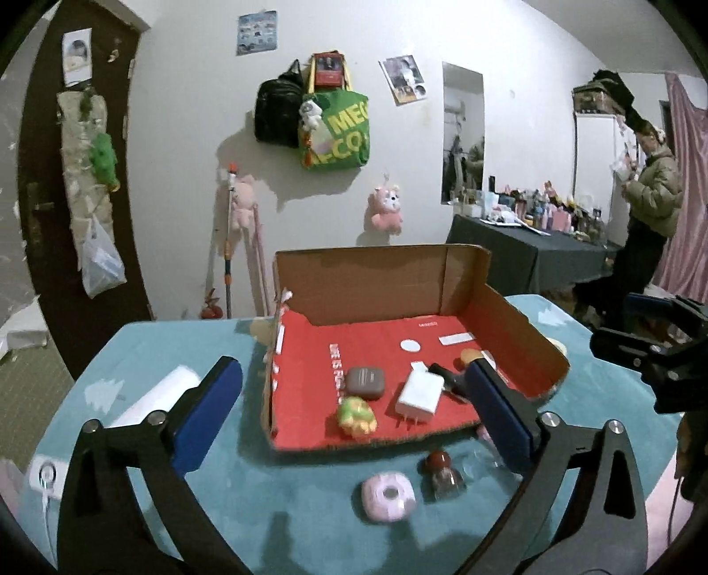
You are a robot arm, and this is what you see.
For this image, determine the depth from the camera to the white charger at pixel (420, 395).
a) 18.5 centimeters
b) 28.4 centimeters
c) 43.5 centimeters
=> b) 28.4 centimeters
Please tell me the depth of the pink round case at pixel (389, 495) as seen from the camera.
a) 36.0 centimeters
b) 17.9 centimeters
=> b) 17.9 centimeters
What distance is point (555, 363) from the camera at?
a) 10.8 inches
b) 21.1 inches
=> a) 10.8 inches
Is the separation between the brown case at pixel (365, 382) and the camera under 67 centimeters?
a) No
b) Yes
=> b) Yes
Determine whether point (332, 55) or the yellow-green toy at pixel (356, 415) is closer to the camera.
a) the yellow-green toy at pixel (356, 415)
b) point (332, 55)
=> a) the yellow-green toy at pixel (356, 415)
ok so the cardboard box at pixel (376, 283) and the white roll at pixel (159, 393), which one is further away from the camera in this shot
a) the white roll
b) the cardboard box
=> b) the cardboard box
